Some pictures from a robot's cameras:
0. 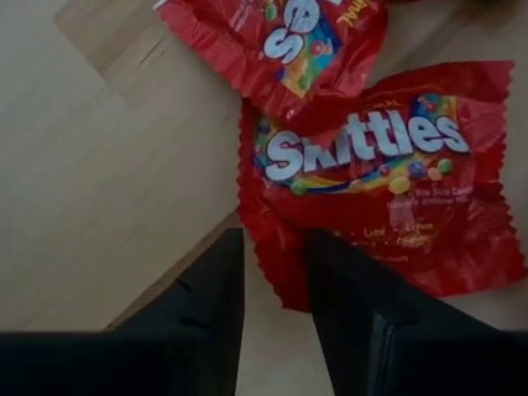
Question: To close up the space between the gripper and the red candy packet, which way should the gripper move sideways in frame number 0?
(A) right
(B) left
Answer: A

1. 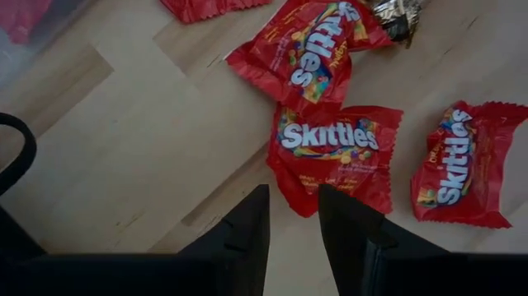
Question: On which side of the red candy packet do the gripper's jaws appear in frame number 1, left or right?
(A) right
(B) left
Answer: B

